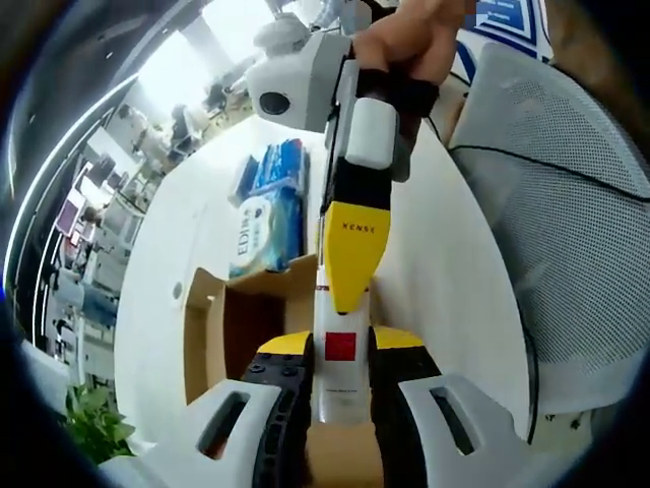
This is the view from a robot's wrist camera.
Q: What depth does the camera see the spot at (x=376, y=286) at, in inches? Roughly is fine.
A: ~10in.
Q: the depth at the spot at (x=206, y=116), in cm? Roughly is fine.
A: ~345cm.
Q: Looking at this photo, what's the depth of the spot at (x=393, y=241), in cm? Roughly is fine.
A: ~27cm.
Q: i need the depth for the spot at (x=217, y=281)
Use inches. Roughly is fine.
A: ~9in.
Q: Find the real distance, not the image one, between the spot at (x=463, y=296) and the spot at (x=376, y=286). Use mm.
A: ~107mm.
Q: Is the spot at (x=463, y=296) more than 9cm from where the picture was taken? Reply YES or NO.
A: YES.
